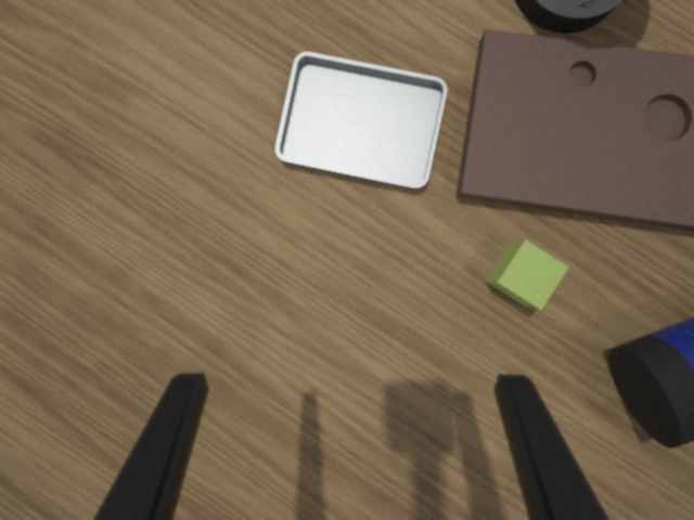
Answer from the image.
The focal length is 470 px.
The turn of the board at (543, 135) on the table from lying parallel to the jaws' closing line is 9 deg.
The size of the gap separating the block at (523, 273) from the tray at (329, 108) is 2 inches.
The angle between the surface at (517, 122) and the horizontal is 0 deg.
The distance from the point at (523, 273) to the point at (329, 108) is 5 inches.
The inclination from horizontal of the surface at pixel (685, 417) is 9 deg.
